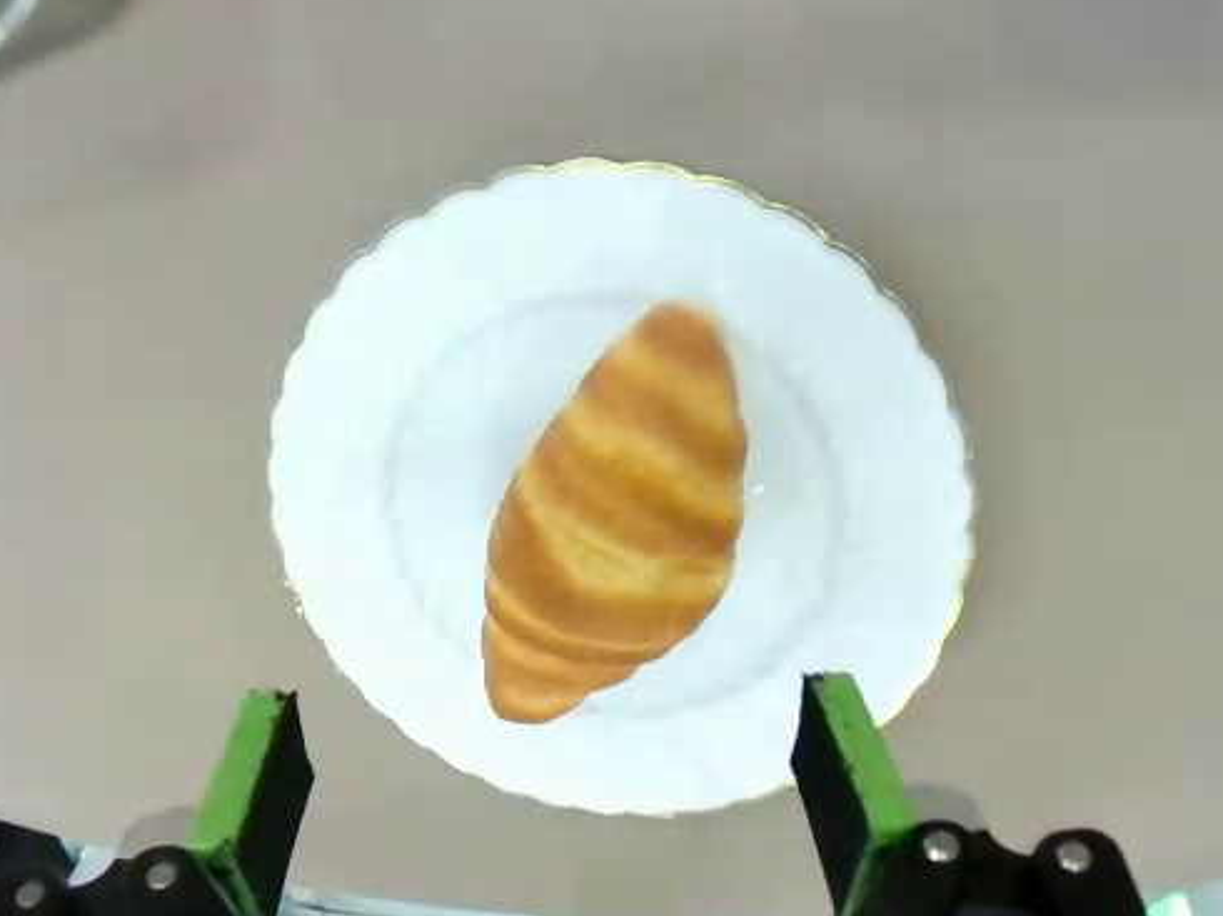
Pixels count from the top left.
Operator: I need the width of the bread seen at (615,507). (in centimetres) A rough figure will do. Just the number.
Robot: 7
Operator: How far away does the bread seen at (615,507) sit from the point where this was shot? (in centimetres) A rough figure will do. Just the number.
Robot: 23
